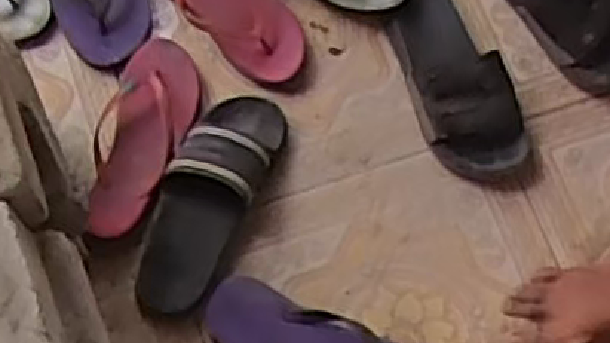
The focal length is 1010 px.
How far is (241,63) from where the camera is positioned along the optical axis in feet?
3.945

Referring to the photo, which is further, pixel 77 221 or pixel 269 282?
pixel 269 282

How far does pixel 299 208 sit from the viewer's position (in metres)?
1.148

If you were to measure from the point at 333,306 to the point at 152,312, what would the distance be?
196mm

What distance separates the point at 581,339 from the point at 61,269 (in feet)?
1.671

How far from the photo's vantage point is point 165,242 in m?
1.118

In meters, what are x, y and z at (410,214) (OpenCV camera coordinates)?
(0.119, 0.048, 1.148)

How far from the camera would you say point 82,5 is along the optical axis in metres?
1.199

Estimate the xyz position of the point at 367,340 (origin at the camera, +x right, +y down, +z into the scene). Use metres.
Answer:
(0.065, 0.177, 1.069)

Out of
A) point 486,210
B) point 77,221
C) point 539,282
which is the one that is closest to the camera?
point 77,221

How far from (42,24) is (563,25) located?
0.622m

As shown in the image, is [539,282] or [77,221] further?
[539,282]

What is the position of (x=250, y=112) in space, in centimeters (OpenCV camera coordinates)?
(-6.4, -6.9, 117.6)

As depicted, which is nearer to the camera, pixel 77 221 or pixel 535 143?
pixel 77 221

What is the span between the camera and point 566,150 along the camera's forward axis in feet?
3.876

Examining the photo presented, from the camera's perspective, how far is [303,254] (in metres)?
1.132

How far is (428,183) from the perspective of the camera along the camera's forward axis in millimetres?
1158

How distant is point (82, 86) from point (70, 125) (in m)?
0.049

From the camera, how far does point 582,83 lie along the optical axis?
1.200 m

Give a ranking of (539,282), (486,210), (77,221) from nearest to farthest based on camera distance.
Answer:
(77,221) < (539,282) < (486,210)

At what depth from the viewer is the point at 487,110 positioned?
45.50 inches

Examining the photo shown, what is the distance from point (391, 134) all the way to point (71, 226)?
1.320ft

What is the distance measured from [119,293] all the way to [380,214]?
30.3cm
